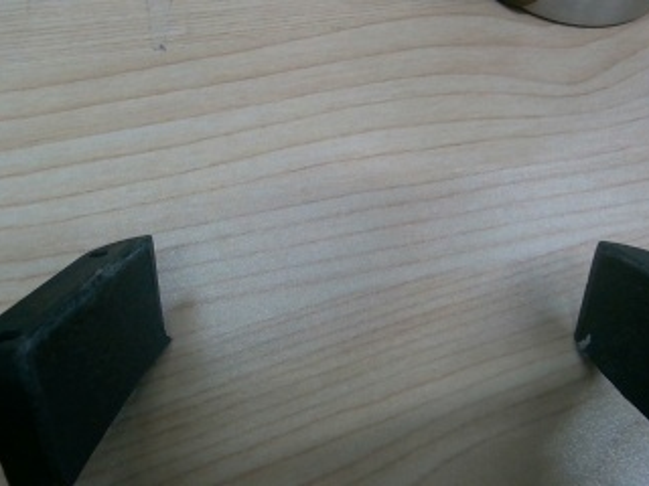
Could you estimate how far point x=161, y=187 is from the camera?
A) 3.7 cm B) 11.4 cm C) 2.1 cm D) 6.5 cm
B) 11.4 cm
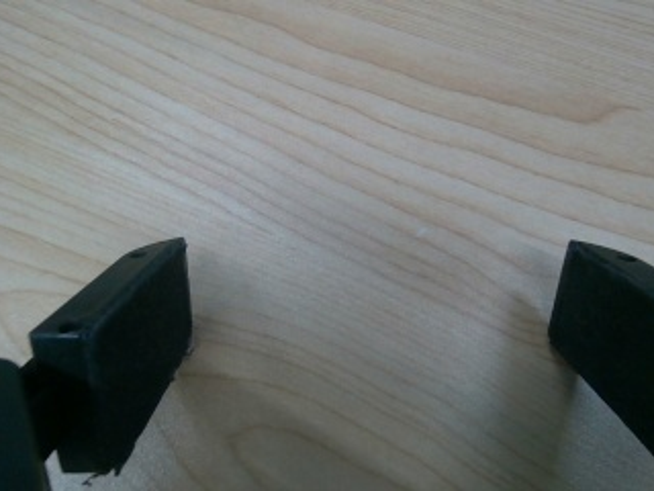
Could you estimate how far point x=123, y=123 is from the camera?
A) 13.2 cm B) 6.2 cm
A) 13.2 cm
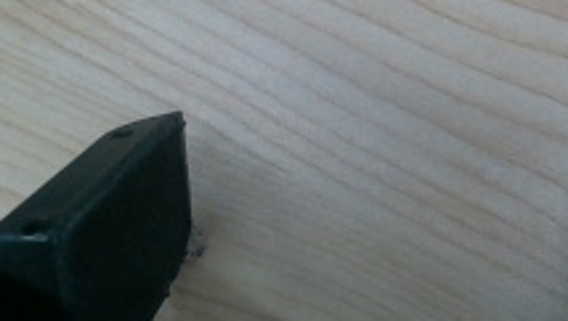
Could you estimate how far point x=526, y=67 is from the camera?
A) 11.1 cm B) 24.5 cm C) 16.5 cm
A) 11.1 cm
